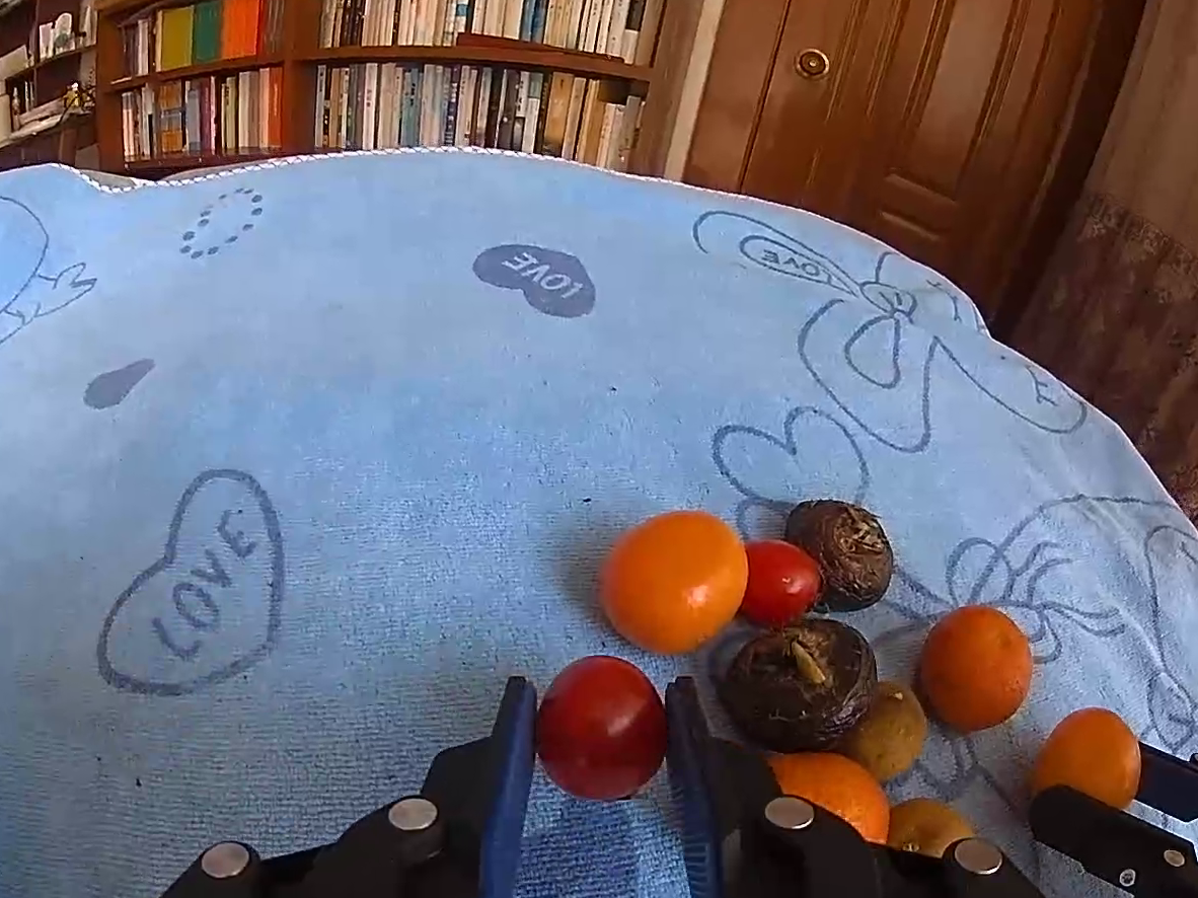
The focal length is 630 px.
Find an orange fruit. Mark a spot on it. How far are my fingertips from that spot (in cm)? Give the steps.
Where the fingertips would meet: at (594, 704), depth ≈ 13.1 cm
Orange fruit: at (678, 575), depth ≈ 15.8 cm
Ahead = object depth - fingertip depth = 15.8 - 13.1 = 2.7 cm
Right of the fingertips ≈ 2.1 cm
Down from the fingertips ≈ -2.6 cm
Straight-line distance = √(ahead² + right² + down²) = √(2.7² + 2.1² + (-2.6)²) = 4.3 cm
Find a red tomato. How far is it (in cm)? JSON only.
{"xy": [599, 730], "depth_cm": 11.3}
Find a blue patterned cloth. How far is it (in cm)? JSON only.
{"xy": [216, 488], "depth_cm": 17.8}
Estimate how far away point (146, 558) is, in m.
0.155
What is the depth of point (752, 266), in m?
0.385
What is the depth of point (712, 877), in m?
0.070
